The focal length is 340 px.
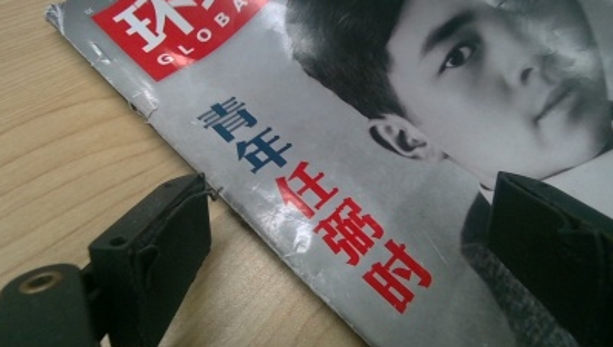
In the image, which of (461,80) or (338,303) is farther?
(461,80)

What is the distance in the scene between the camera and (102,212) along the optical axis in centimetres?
10.7

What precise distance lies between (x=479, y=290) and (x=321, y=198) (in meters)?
0.050

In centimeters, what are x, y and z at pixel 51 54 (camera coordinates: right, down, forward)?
(-10.7, -5.0, 14.0)

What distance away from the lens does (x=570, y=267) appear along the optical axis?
6.3 centimetres

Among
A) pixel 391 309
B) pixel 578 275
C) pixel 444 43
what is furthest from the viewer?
pixel 444 43

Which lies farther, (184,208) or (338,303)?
(338,303)

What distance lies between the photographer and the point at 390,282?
0.091 metres

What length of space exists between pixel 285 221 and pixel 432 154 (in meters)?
0.052

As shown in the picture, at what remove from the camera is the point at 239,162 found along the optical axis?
4.03 inches

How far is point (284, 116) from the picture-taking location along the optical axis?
11.4 cm

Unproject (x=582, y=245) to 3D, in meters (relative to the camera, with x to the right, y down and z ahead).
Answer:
(0.051, 0.013, 0.060)

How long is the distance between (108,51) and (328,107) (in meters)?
0.094

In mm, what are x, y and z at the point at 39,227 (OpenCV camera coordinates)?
(-82, 16, 103)

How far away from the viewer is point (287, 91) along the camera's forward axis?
0.122m

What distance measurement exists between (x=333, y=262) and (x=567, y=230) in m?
0.053

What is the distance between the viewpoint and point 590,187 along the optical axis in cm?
10.3

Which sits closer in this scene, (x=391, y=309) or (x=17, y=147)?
(x=391, y=309)

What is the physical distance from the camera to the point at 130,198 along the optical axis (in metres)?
0.110

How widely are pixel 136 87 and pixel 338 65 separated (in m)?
0.079

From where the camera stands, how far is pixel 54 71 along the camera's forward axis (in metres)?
0.136

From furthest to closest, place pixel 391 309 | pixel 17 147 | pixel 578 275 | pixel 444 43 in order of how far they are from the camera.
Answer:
pixel 444 43 → pixel 17 147 → pixel 391 309 → pixel 578 275
